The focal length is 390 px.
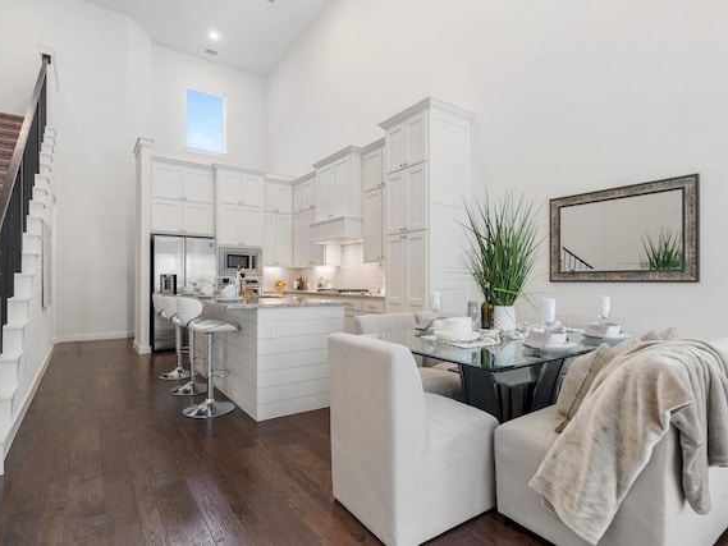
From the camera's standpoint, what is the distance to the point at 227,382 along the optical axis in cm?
371

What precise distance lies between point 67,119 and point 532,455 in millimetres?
8361

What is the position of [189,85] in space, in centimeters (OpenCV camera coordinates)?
(-366, -395, 826)

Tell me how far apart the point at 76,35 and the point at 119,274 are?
4.21 meters

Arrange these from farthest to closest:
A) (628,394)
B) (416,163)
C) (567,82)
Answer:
1. (416,163)
2. (567,82)
3. (628,394)

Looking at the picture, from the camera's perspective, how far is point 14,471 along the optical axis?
88.2 inches

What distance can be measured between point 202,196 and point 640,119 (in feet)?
19.7

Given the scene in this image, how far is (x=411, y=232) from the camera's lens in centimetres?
442

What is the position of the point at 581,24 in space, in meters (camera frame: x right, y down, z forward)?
(1.91, -2.18, 3.48)

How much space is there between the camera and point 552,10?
3706 mm

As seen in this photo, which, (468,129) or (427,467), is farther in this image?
(468,129)

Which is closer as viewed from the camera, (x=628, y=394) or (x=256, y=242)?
(x=628, y=394)

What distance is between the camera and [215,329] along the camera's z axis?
3.17 metres

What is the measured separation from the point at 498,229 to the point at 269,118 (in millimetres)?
8168

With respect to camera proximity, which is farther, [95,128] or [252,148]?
[252,148]

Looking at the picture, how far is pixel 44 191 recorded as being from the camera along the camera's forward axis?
3980mm

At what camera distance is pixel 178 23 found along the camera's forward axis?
24.1ft

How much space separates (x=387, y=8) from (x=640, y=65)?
3.96 meters

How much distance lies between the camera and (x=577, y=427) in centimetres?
136

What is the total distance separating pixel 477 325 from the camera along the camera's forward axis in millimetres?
2722

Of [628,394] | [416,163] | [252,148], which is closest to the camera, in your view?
[628,394]

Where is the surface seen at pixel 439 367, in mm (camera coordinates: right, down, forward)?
(560, 703, 2937)

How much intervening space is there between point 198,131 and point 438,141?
6.25 metres
